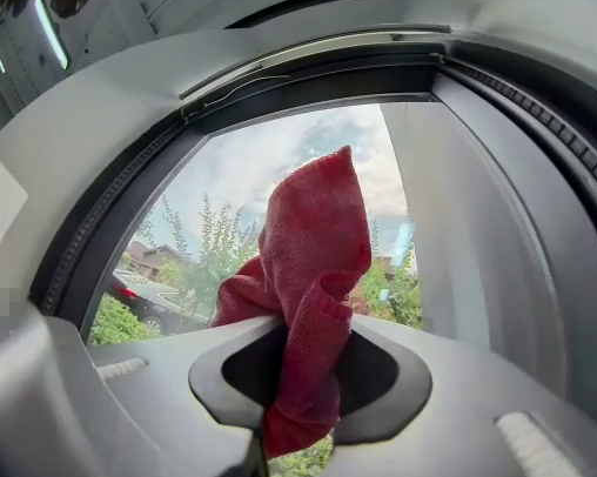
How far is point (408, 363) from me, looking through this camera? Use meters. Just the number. 0.050
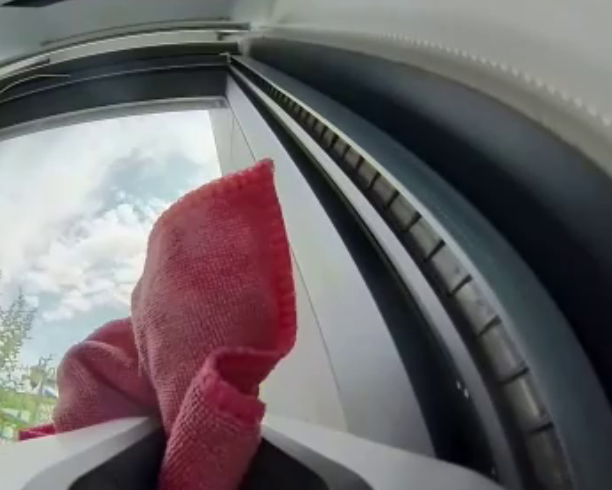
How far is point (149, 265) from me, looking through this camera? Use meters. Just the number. 0.086
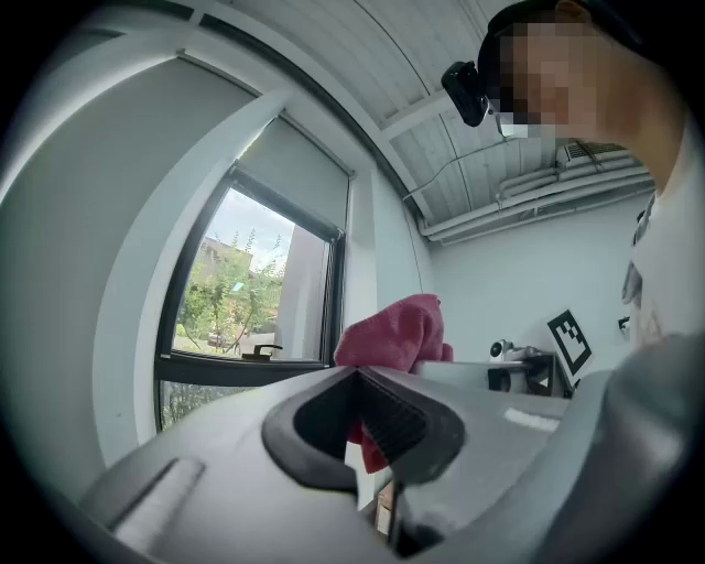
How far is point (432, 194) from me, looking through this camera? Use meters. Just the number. 1.799
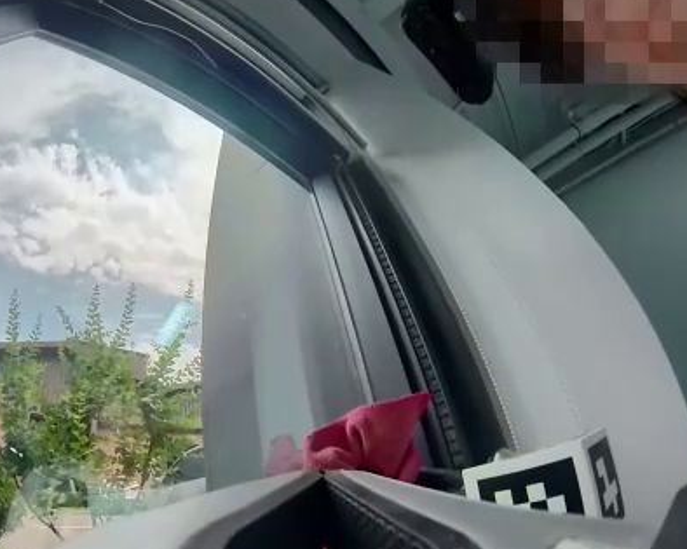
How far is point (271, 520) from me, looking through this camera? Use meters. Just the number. 0.056
